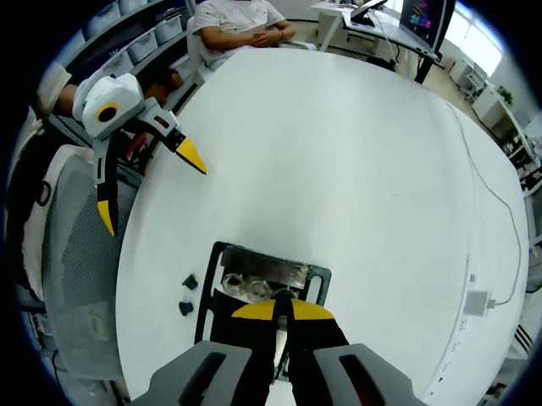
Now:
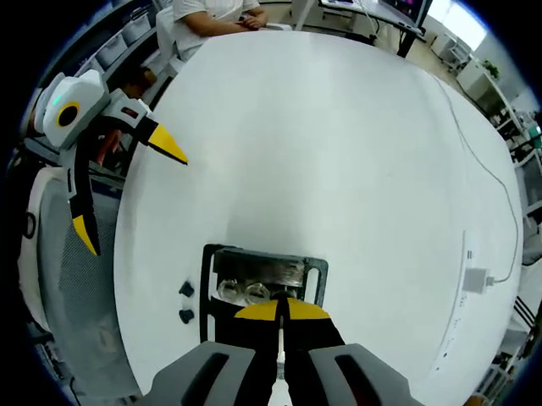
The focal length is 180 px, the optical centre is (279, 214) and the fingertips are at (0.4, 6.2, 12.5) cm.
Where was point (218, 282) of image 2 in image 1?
[224, 274]
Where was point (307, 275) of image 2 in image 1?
[310, 281]
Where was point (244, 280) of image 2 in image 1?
[249, 276]
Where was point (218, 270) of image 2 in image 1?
[226, 263]
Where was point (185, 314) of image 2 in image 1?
[185, 306]
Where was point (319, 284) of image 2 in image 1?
[321, 292]
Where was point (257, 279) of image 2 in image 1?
[261, 276]
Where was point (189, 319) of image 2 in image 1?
[187, 311]
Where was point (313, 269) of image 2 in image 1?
[316, 277]
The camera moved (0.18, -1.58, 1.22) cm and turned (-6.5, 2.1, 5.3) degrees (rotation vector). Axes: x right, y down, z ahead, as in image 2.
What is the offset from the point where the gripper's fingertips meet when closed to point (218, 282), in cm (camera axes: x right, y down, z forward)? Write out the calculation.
Same point in image 1: (224, 274)
Lens distortion: small
With the camera's turn undone = (224, 274) rotated by (6.5, -2.1, -5.3) degrees = (223, 258)
Shift in y = 258 − 282 = -24 px
Pixels from centre = 258 − 214 = 44 px
Depth = (focal length × move down − pixels from centre × move ahead) / shift = (180 × (-1.58) − 44 × 1.22) / (-24) = (-284.4 − 53.68) / (-24) = -338.08 / (-24) = 14.1 cm
Right of the camera ≈ -5.2 cm
Down from the camera ≈ 5.8 cm
Offset = (right, down, depth) − fingertips = (-5.2, 5.8, 14.1) − (0.4, 6.2, 12.5) = (-5.6, -0.4, 1.6) cm
Would closing now pinch that exact spot? no
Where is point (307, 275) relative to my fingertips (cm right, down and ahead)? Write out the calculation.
Same point in image 1: (310, 281)
Lens distortion: small
With the camera's turn undone = (310, 281) rotated by (6.5, -2.1, -5.3) degrees = (307, 256)
Shift in y = 256 − 275 = -19 px
Pixels from centre = 256 − 214 = 42 px
Depth = (focal length × move down − pixels from centre × move ahead) / shift = (180 × (-1.58) − 42 × 1.22) / (-19) = (-284.4 − 51.24) / (-19) = -335.64 / (-19) = 17.7 cm
Right of the camera ≈ 2.9 cm
Down from the camera ≈ 6.3 cm
Offset = (right, down, depth) − fingertips = (2.9, 6.3, 17.7) − (0.4, 6.2, 12.5) = (2.5, 0.1, 5.2) cm
Would closing now pinch that exact spot? no
